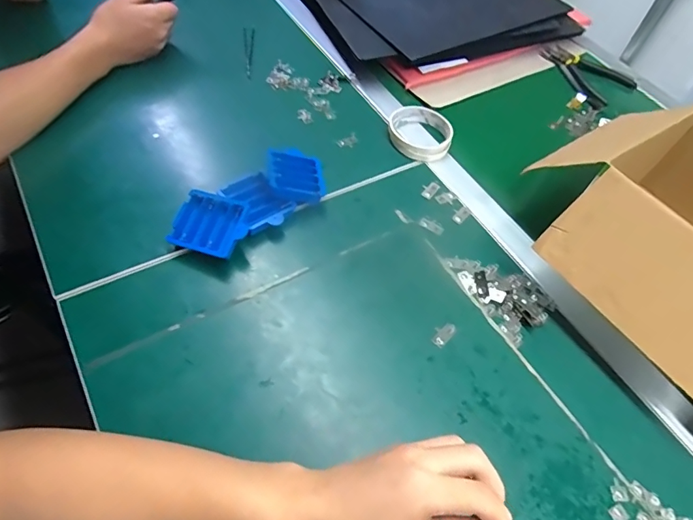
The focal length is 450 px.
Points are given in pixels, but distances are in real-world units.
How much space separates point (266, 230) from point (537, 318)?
30.8 centimetres

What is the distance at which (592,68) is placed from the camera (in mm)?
770

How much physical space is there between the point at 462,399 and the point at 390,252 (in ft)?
0.57

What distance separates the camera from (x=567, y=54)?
0.76 meters

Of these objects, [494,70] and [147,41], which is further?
[494,70]

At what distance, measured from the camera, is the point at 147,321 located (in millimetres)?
432

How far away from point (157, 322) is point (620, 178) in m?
0.46

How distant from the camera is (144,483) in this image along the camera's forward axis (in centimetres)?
30.7

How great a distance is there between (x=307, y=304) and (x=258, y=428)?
129mm

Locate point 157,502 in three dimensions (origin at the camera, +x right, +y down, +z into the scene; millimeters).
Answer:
(-127, 162, 303)

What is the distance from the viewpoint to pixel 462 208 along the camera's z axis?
56.0 cm

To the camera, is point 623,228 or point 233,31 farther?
point 233,31

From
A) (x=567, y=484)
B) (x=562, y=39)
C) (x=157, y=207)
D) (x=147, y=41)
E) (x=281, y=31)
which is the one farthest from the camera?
(x=562, y=39)

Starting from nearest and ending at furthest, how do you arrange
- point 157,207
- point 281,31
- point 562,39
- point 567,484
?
point 567,484 → point 157,207 → point 281,31 → point 562,39

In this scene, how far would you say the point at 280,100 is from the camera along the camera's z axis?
0.63m

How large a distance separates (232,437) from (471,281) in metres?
0.29

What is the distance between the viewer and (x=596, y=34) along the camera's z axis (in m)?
1.08

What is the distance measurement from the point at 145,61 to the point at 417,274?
49.7cm

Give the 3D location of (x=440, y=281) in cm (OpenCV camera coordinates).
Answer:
(10.2, 2.4, 49.3)

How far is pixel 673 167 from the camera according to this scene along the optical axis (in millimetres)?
581

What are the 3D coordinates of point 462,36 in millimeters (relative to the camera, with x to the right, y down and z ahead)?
(181, -349, 712)

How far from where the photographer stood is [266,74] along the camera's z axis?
651 mm

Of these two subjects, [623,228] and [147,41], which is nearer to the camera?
[623,228]
